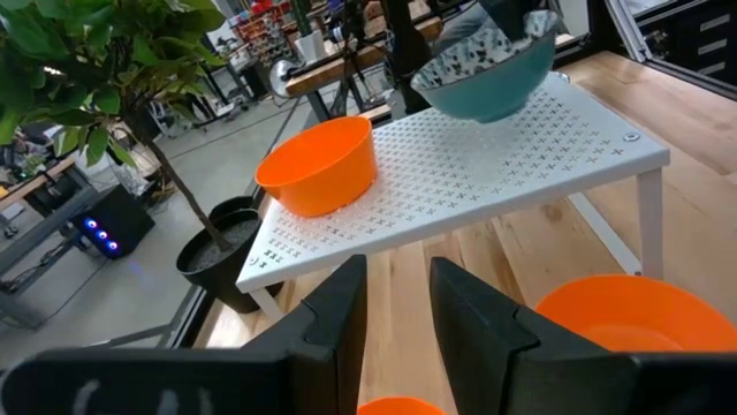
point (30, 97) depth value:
29cm.
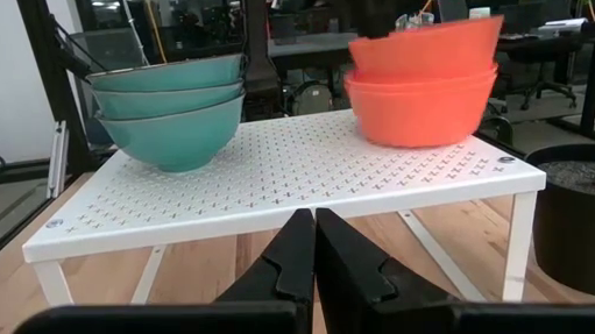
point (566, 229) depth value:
32cm.
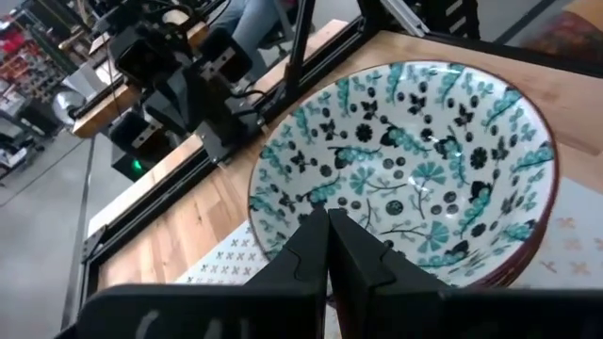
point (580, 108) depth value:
32cm.
